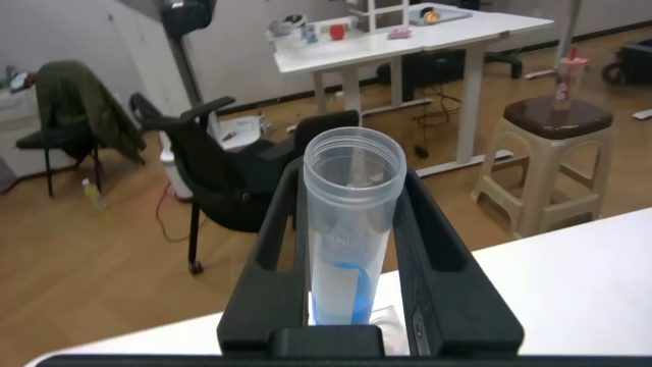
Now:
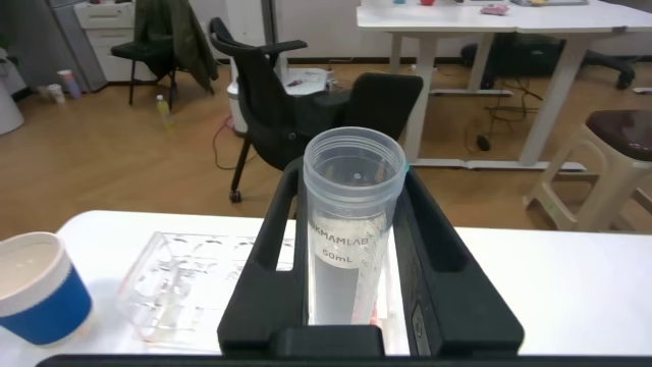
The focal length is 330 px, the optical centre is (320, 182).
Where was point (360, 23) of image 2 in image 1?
[282, 69]
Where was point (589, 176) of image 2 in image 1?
[519, 160]
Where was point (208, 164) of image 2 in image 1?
[156, 240]
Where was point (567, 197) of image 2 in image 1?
[507, 183]
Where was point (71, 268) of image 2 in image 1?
out of view
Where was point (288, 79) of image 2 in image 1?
[222, 133]
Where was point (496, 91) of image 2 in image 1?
[418, 101]
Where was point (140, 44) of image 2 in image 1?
[50, 131]
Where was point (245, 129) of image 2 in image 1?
[189, 194]
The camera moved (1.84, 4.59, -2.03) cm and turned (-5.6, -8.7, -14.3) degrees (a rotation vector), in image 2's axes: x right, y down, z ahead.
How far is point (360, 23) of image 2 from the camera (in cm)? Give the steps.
Same point in image 1: (282, 69)
Lens distortion: small
Without the rotation = (282, 69) rotated by (5.6, 8.7, 14.3) degrees = (366, 32)
Disparity in y = 32 − 23 = 9 px, too small to triangulate
Estimated depth ≈ 128.6 cm
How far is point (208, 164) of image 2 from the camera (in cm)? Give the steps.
Same point in image 1: (156, 240)
Lens distortion: small
Without the rotation = (156, 240) rotated by (5.6, 8.7, 14.3) degrees = (210, 172)
Disparity in y = 172 − 164 = 8 px, too small to triangulate
Estimated depth ≈ 181.1 cm
